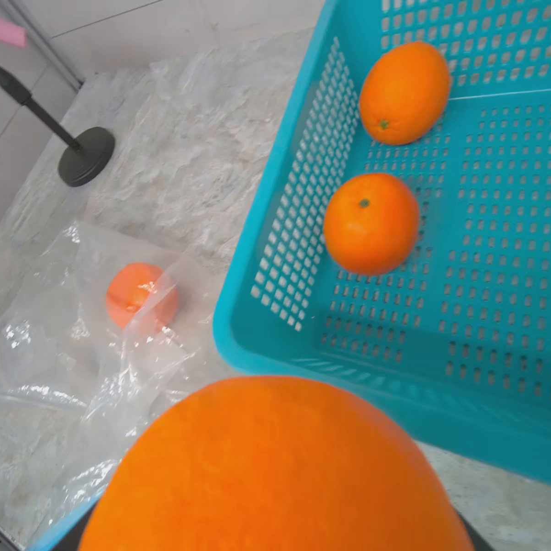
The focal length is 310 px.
Compared with the orange seen at (406,88), the teal slotted basket seen at (535,345) sits to the right in the photo.
Vertical direction in the photo, the orange seen at (406,88) to the teal slotted basket seen at (535,345): down.
